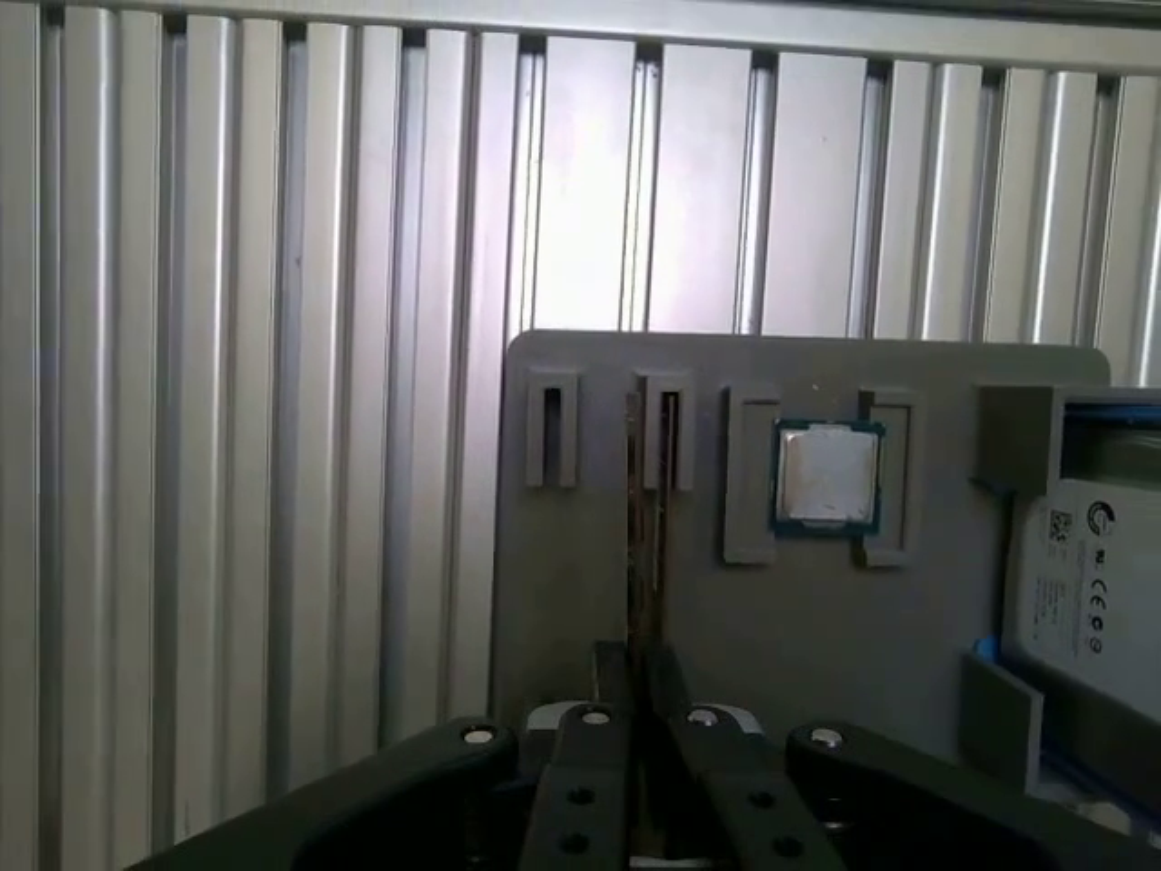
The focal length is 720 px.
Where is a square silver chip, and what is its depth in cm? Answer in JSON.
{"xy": [828, 461], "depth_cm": 23.0}
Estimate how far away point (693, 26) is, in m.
0.240
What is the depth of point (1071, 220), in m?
0.245
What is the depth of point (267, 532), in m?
0.248
